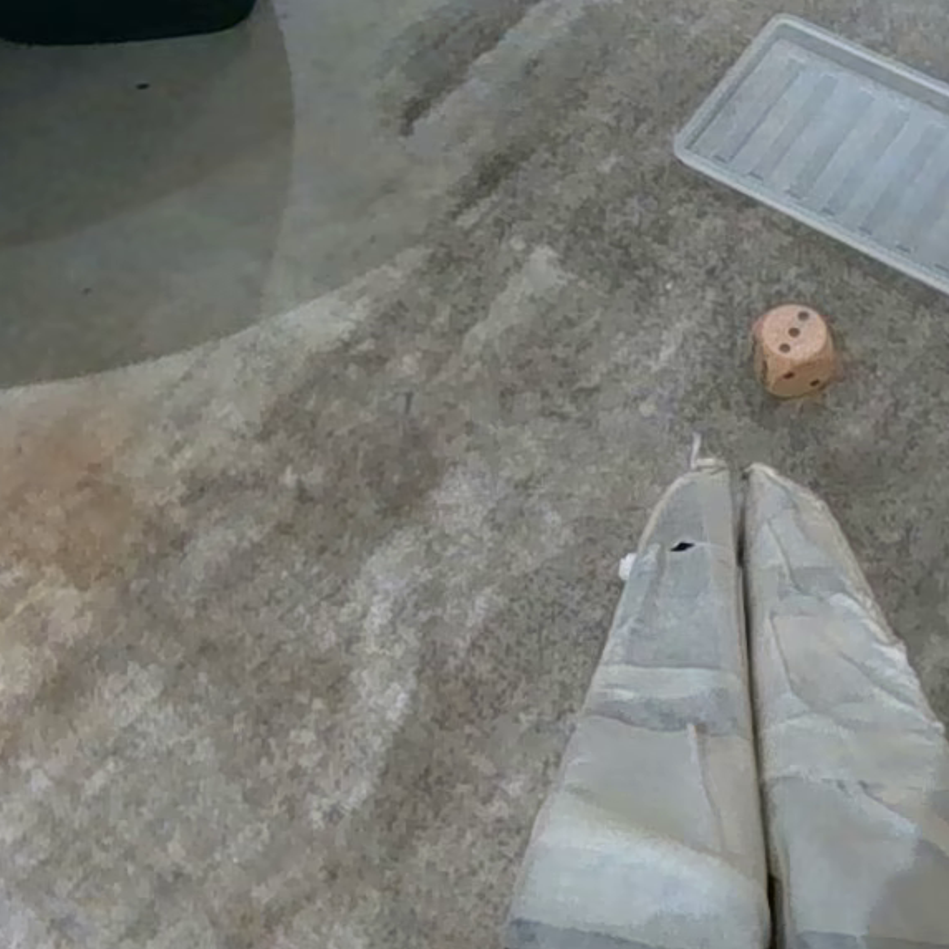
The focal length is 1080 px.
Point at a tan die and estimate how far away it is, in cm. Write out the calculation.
Position in the image: (795, 350)
Endpoints: (785, 306), (803, 396)
Span in pixels = √((803 − 785)² + (396 − 306)²) = 92 px
Real span ≈ 6.5 cm
Distance from the camera = focal length × real span ÷ span in pixels = 1080 × 6.5 ÷ 92 = 76.3 cm
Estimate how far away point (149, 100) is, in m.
0.897
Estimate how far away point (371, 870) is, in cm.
66.1
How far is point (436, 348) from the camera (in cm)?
80.2
